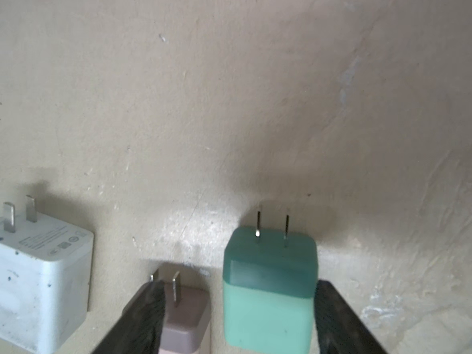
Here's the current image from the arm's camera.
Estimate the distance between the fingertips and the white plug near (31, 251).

0.117 m

